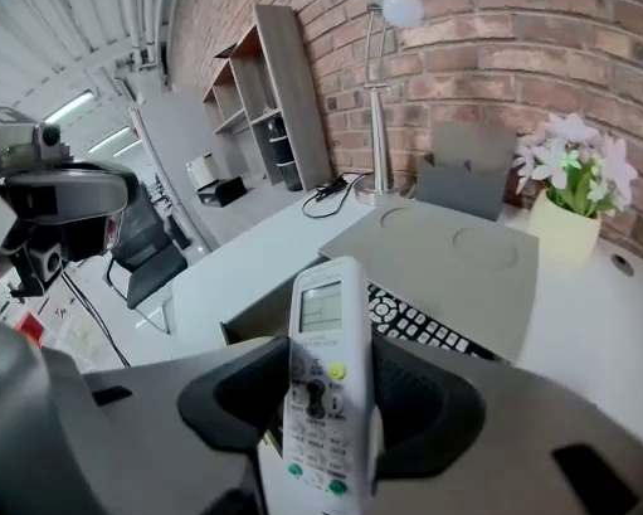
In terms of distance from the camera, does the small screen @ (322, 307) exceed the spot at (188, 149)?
No
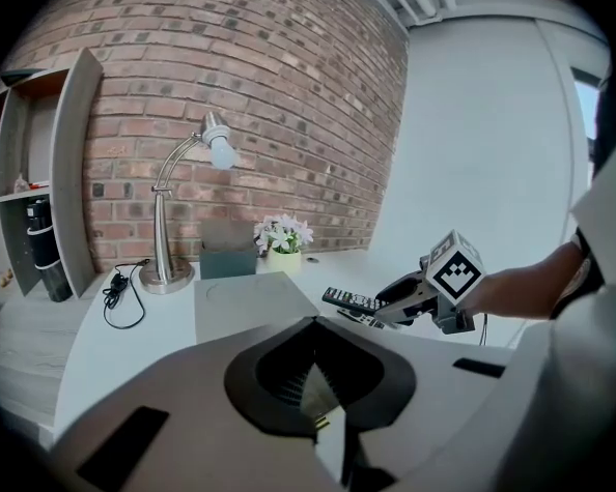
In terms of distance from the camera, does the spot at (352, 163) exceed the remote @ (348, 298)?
Yes
